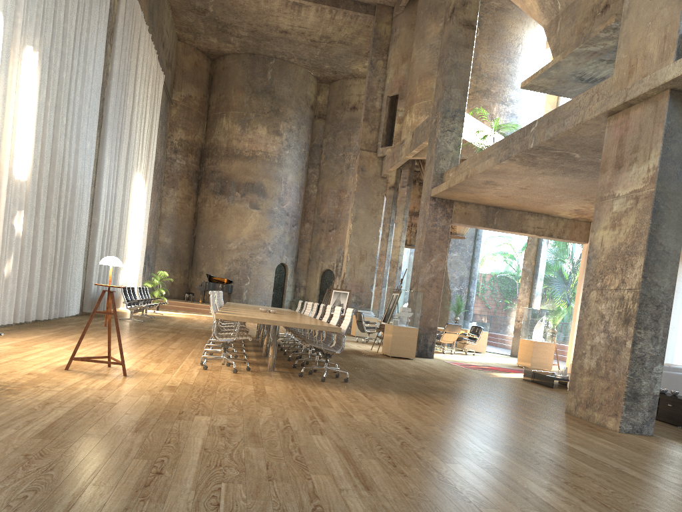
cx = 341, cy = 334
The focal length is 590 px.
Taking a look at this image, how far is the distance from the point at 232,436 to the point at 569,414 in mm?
5030

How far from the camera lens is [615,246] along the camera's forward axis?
709 centimetres

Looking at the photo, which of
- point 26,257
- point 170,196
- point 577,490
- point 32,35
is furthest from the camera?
point 170,196

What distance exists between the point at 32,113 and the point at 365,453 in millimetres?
8638

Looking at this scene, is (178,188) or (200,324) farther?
(178,188)

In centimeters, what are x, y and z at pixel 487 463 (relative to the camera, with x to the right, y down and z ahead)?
(111, 98, 445)

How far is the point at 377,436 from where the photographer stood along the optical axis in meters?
4.93

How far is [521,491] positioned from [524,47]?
16717 mm

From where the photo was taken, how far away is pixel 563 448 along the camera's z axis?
212 inches

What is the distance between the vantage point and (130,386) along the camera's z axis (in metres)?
5.84

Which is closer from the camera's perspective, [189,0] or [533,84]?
[533,84]

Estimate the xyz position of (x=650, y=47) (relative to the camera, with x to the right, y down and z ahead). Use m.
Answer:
(3.62, -3.37, 6.85)

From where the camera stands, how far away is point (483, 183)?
11.9 m

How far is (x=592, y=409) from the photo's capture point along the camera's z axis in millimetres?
7169

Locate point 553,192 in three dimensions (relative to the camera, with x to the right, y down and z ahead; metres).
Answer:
(4.36, -2.92, 11.99)

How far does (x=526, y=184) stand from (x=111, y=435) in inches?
391

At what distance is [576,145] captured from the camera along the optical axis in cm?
877

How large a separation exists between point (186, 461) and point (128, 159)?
15.6 meters

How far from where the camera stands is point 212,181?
26726 mm

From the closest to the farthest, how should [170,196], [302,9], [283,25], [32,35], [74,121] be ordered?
[32,35]
[74,121]
[302,9]
[283,25]
[170,196]

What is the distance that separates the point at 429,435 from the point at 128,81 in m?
14.7

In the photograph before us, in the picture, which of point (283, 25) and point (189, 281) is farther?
point (189, 281)

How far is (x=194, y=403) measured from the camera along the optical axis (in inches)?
213
